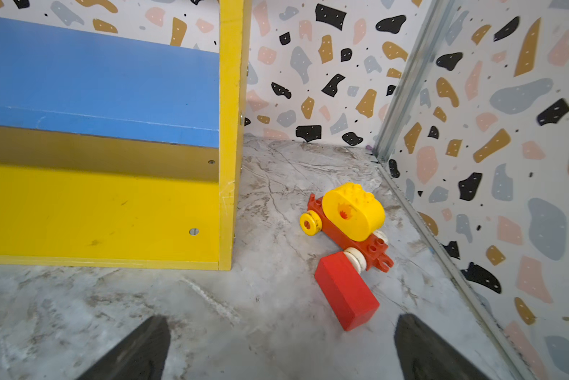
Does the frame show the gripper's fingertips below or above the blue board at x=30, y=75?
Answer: below
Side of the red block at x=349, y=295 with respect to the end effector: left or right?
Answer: right
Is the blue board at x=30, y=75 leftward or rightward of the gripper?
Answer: left
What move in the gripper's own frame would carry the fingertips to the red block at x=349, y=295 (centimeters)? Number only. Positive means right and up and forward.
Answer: (5.7, -8.6, 9.0)
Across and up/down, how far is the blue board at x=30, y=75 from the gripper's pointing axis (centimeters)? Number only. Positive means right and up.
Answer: (-18.1, 7.8)
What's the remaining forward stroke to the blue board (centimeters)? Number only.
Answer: 12.3
